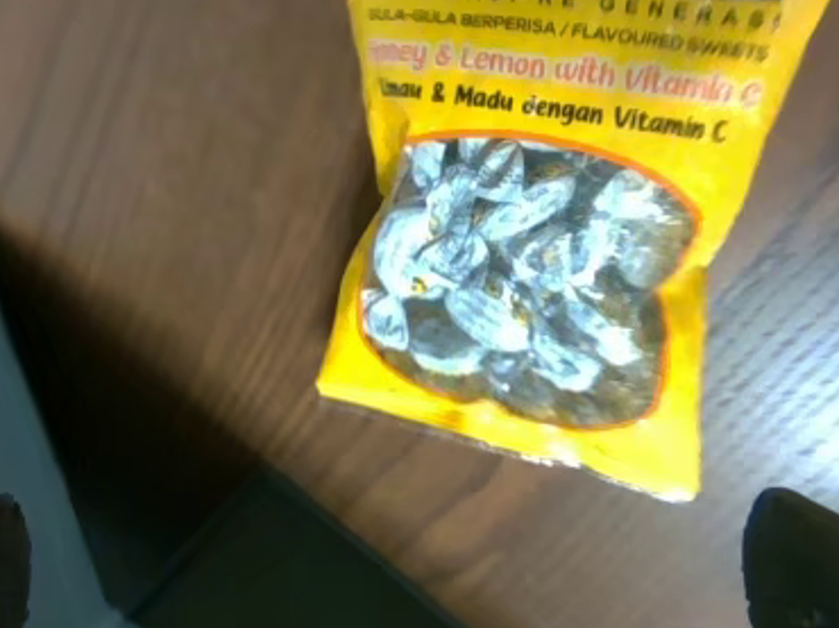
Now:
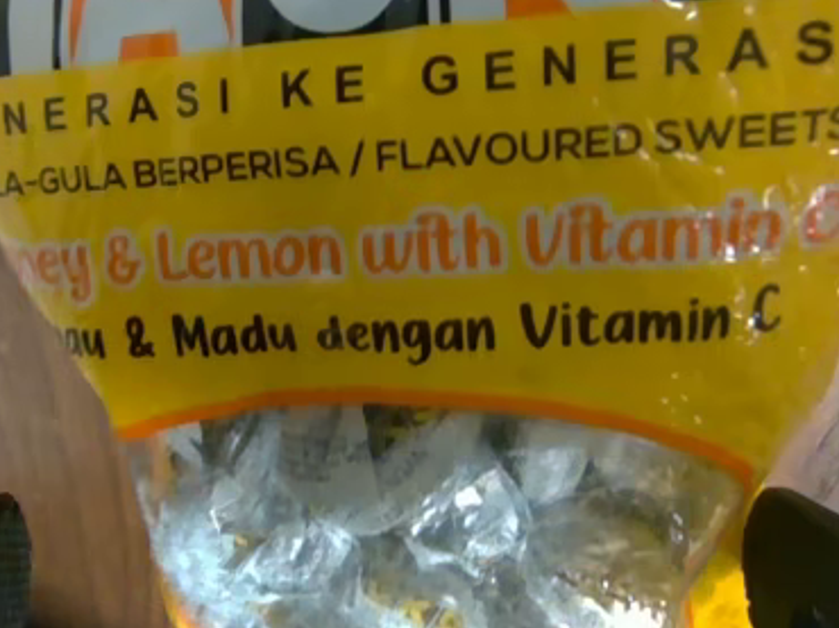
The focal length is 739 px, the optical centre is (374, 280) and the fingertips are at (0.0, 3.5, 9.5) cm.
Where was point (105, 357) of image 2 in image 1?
[419, 98]
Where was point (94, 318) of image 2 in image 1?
[420, 79]
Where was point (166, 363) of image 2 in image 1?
[448, 106]
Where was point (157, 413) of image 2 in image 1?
[435, 130]
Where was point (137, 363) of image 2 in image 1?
[433, 104]
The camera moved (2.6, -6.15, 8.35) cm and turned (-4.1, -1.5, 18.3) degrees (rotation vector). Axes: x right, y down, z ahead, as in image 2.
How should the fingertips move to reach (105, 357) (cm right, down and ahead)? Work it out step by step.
Match in image 1: (419, 98)
Lens distortion: small
Corrected for the turn = (419, 98) rotated by (4.1, 1.5, -18.3) degrees = (370, 33)
Disparity in y = 33 - 357 = -324 px
Pixels from centre = 33 - 280 = -247 px
Depth = (focal length × move down - pixels from centre × move ahead) / disparity = (739 × (-6.15) - (-247) × 8.35) / (-324) = (-4544.85 - (-2062.45)) / (-324) = -2482.4 / (-324) = 7.7 cm
Right of the camera = (x - centre x) × depth / focal length = (105 - 374) × 7.7 / 739 = -2.8 cm
Down from the camera = (y - centre y) × depth / focal length = (357 - 280) × 7.7 / 739 = 0.8 cm
Offset = (right, down, depth) - fingertips = (-2.8, 0.8, 7.7) - (0.0, 3.5, 9.5) = (-2.8, -2.7, -1.8) cm
If I closed now, would that point be between the fingertips? no
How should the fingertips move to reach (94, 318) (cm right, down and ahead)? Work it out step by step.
Match in image 1: (420, 79)
Lens distortion: small
Corrected for the turn = (420, 79) rotated by (4.1, 1.5, -18.3) degrees = (365, 14)
Disparity in y = 14 - 318 = -304 px
Pixels from centre = 14 - 280 = -266 px
Depth = (focal length × move down - pixels from centre × move ahead) / disparity = (739 × (-6.15) - (-266) × 8.35) / (-304) = (-4544.85 - (-2221.1)) / (-304) = -2323.75 / (-304) = 7.6 cm
Right of the camera = (x - centre x) × depth / focal length = (94 - 374) × 7.6 / 739 = -2.9 cm
Down from the camera = (y - centre y) × depth / focal length = (318 - 280) × 7.6 / 739 = 0.4 cm
Offset = (right, down, depth) - fingertips = (-2.9, 0.4, 7.6) - (0.0, 3.5, 9.5) = (-2.9, -3.1, -1.9) cm
If I closed now, would that point be between the fingertips? no
